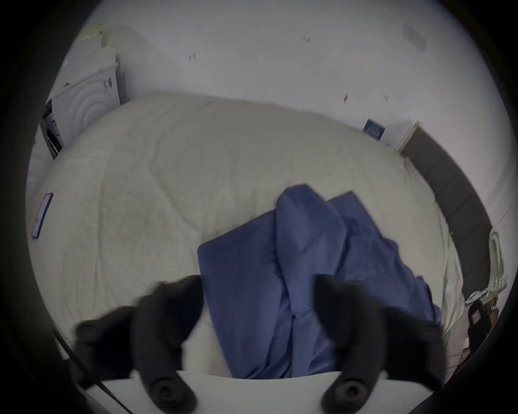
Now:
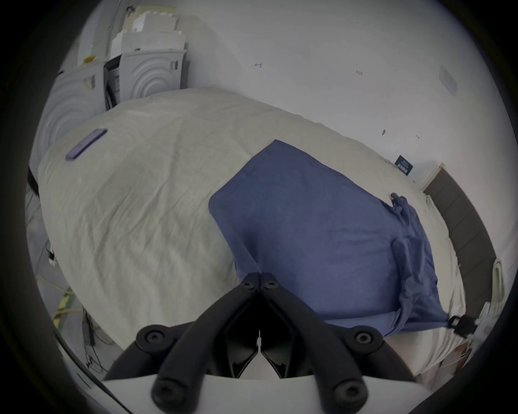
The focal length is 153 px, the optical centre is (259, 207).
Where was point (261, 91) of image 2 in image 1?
[200, 83]
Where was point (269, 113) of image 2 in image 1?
[205, 110]
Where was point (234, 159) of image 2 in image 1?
[149, 204]
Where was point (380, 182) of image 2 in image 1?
[344, 164]
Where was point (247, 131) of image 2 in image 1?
[168, 152]
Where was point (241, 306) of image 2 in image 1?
on the gripper
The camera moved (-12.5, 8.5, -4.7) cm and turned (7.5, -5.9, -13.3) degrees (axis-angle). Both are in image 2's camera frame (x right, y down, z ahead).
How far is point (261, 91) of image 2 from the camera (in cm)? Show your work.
Match in image 1: (200, 83)
Lens distortion: too large to triangulate
Estimated depth ~ 88.7 cm
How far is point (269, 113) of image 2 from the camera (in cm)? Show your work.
Match in image 1: (205, 110)
Lens distortion: too large to triangulate
Estimated depth ~ 65.1 cm
